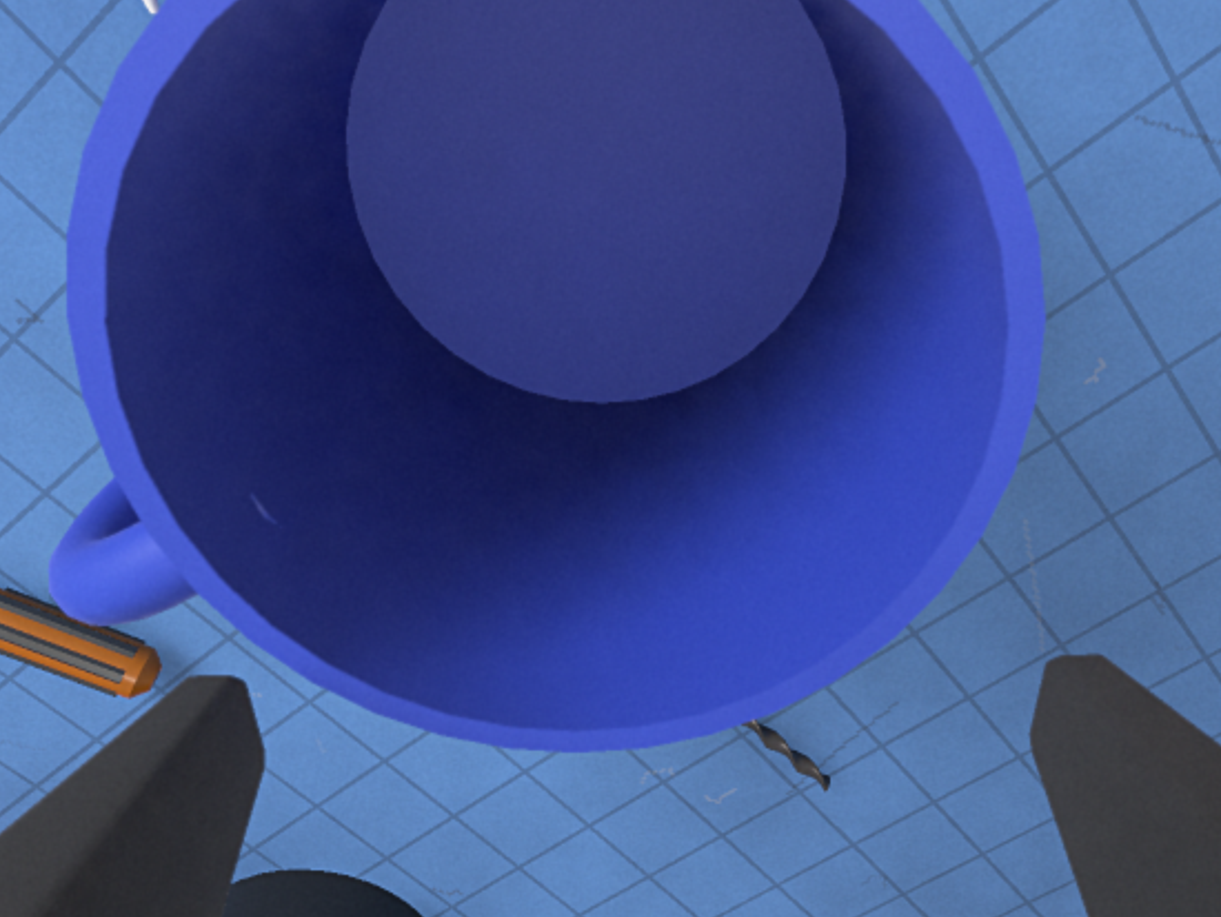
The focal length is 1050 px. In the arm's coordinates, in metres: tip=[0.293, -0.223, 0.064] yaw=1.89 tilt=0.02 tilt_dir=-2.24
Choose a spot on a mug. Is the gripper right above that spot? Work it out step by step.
Mug: pixel (547, 334)
Where the gripper would land: (646, 363)
Error right in the picture ≈ -0.016 m
Error up in the picture ≈ 0.005 m
Picture right, in the arm's axes = (cos(yaw), sin(yaw)) = (cos(1.89), sin(1.89)) = (-0.314, 0.949)
Picture up, in the arm's axes = (-sin(yaw), cos(yaw)) = (-0.949, -0.314)
Move = error right × picture right + error up × picture up = -0.016 × (-0.314, 0.949) + 0.005 × (-0.949, -0.314) = (0.000, -0.017) m
New position = tip + move = (0.293, -0.223) + (0.000, -0.017) = (0.293, -0.240) m
Length of the move = √(0.000² + (-0.017)²) = 0.017 m
Lined up (within 0.02 m)? 0.017 < 0.02, so yes
